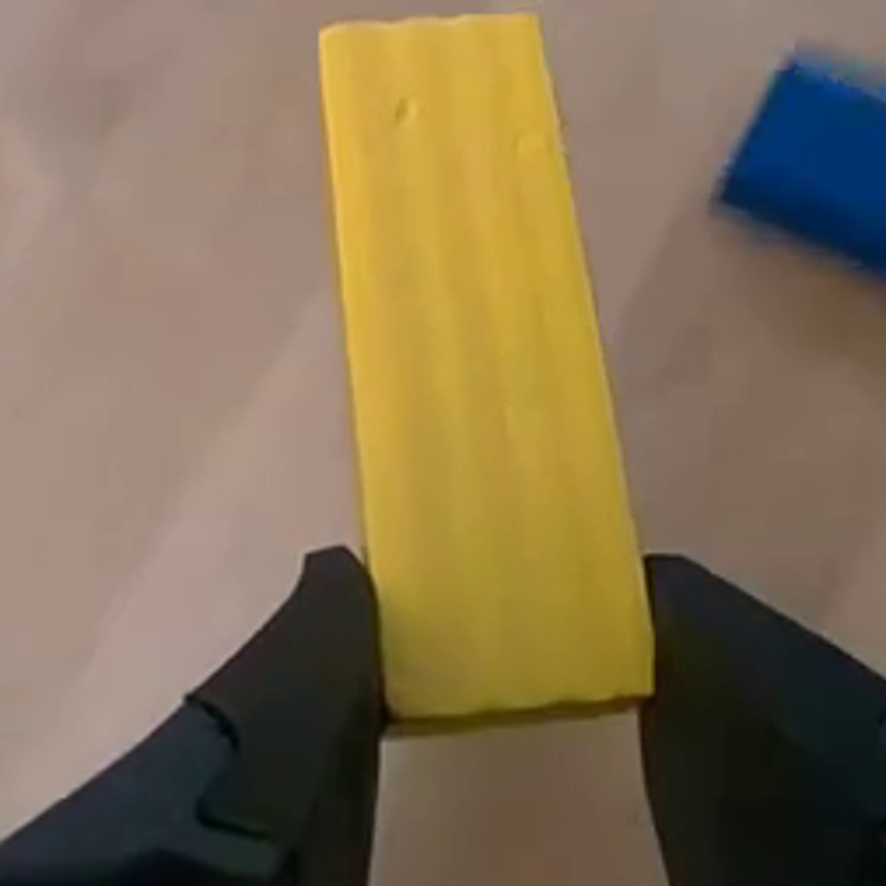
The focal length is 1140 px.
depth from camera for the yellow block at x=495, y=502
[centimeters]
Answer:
It's about 9.9 cm away.
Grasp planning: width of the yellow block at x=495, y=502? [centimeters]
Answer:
Probably around 2.3 cm.
